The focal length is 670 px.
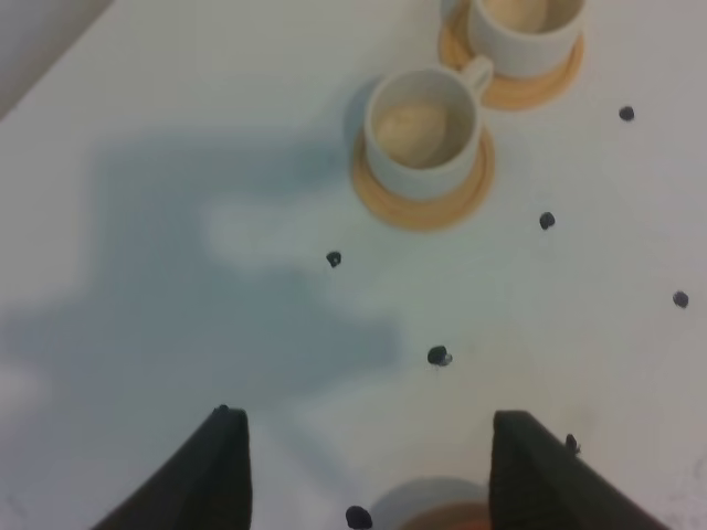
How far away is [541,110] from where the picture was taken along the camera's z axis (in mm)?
384

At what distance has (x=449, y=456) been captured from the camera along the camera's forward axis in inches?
12.87

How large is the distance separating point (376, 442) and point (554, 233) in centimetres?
14.2

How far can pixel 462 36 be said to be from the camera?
0.40m

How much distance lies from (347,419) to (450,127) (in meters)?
0.17

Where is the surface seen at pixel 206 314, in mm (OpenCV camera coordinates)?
(-78, 29, 362)

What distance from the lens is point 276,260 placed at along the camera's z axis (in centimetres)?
37.0

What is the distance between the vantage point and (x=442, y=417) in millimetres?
333

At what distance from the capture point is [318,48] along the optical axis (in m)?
0.41

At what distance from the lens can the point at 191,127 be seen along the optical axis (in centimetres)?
40.3

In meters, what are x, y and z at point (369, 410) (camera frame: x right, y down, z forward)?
(0.009, 0.075, 0.339)

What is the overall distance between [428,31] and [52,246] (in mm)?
252

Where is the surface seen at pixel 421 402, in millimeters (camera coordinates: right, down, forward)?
(35, 71, 337)

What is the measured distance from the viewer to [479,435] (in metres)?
0.33

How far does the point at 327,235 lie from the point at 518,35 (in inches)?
5.96

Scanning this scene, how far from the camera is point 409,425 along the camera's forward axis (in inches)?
13.15

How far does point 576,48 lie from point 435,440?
0.780 feet

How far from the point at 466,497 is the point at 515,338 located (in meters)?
0.08
